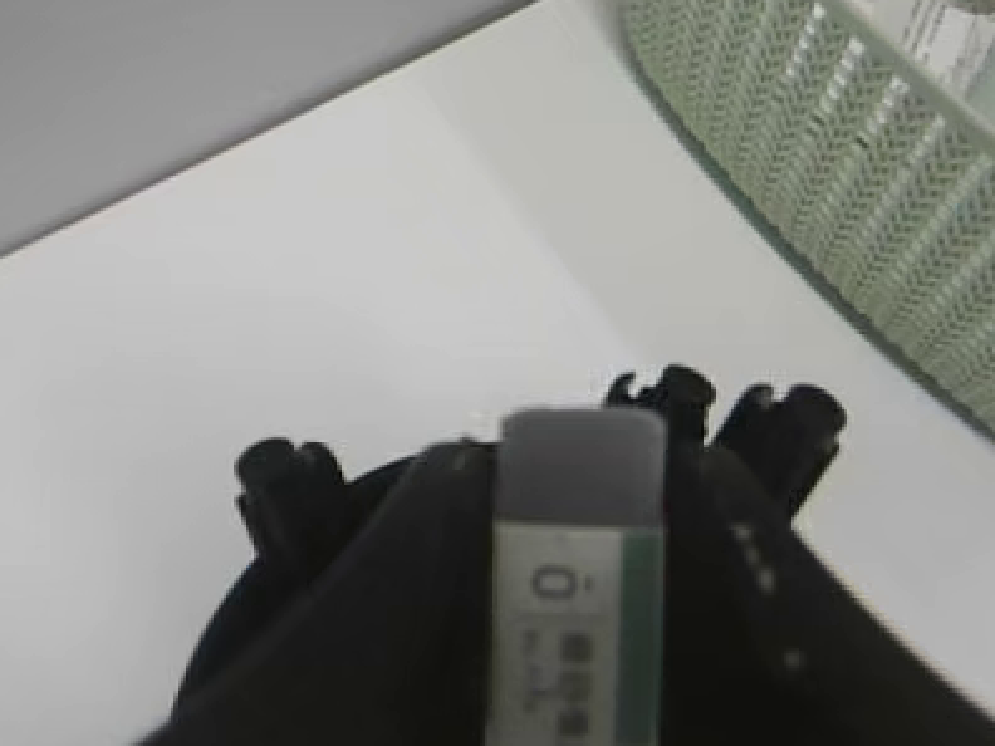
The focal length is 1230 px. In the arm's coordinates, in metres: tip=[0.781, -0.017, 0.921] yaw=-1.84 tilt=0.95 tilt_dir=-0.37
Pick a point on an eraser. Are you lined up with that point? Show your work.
Eraser: at (581, 641)
Where the gripper would land if lowered straight down: (572, 529)
Offset right in the picture: about -0.002 m
Offset up in the picture: about -0.013 m
Picture right, in the arm's axes = (cos(yaw), sin(yaw)) = (cos(-1.84), sin(-1.84)) = (-0.266, -0.964)
Picture up, in the arm's axes = (-sin(yaw), cos(yaw)) = (0.964, -0.266)
Move = offset right * picture right + offset up * picture up = -0.002 * (-0.266, -0.964) + (-0.013) * (0.964, -0.266) = (-0.012, 0.005) m
Goal = tip + move = (0.781, -0.017) + (-0.012, 0.005) = (0.769, -0.012) m
Distance to move = sqrt((-0.012)^2 + 0.005^2) = 0.013 m
Lined up (within 0.02 m)? 0.013 < 0.02, so yes
